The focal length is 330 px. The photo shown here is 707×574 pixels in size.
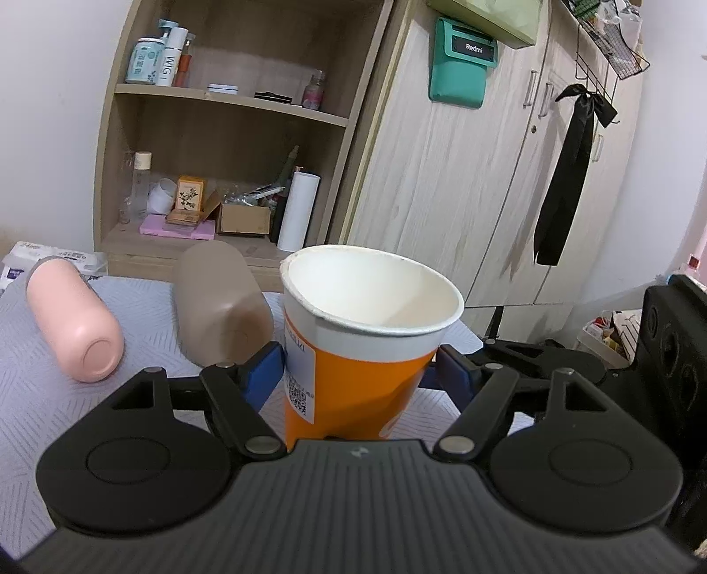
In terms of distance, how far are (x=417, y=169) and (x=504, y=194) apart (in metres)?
0.27

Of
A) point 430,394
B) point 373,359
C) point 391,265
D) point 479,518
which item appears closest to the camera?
point 479,518

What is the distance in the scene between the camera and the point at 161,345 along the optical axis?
242mm

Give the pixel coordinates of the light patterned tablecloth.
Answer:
[40,398]

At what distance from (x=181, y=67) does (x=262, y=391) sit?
0.67 meters

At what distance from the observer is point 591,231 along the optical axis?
1.02m

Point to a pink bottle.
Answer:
[73,320]

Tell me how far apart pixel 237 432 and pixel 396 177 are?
0.60 metres

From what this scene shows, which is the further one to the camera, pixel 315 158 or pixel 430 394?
pixel 315 158

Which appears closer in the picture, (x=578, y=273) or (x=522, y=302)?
(x=522, y=302)

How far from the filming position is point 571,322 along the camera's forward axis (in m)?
1.21

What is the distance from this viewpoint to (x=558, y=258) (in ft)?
2.40

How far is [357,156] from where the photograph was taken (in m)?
0.61

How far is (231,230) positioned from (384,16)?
0.57 metres

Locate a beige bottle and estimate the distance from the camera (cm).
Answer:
(219, 307), 21.6 cm

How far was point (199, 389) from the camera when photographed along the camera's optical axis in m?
0.09

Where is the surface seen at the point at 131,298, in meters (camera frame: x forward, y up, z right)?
(0.280, -0.026, -0.232)

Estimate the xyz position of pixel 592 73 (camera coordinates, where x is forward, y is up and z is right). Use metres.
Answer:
(0.663, 0.604, 0.709)

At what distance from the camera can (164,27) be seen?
1.447ft

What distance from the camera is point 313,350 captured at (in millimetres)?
115
